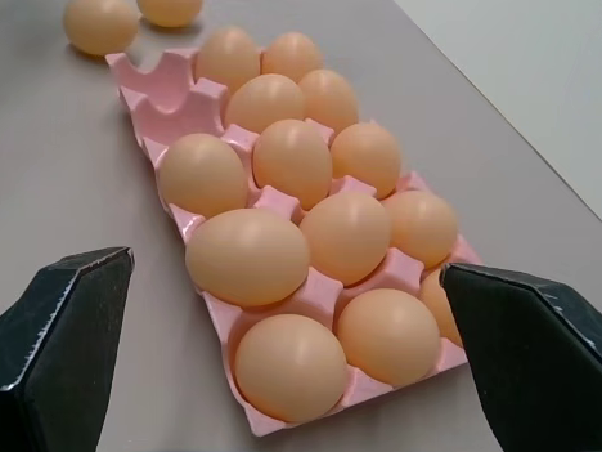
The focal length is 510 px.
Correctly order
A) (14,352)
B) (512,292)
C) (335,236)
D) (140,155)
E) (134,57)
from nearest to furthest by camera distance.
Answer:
(14,352) < (512,292) < (335,236) < (140,155) < (134,57)

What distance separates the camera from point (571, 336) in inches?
2.71

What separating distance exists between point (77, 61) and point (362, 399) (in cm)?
28.2

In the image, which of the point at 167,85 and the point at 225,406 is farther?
the point at 167,85

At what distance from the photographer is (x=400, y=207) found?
247 mm

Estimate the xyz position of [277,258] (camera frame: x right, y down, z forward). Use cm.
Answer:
(-0.9, 1.3, 19.7)

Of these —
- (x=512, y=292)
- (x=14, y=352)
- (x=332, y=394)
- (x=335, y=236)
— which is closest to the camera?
(x=14, y=352)

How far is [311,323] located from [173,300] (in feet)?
0.235

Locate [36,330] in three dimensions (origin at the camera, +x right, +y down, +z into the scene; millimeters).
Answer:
(-33, 13, 60)

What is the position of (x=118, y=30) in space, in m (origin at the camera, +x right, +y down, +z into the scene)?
(-0.116, -0.125, 0.318)

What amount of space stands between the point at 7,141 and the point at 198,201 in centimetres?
12.8

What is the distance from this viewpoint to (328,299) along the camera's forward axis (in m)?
0.212

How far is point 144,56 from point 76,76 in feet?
0.176

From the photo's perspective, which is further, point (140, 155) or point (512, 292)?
point (140, 155)

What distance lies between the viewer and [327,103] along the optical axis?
0.292 metres

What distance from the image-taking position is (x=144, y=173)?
279 millimetres

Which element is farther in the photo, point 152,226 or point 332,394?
point 152,226

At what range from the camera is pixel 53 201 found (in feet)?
0.806

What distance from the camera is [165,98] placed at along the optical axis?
1.005ft

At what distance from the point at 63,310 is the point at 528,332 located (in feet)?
0.217

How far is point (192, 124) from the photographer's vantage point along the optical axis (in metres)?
0.281

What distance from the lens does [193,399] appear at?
19.9 cm

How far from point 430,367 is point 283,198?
0.318 feet
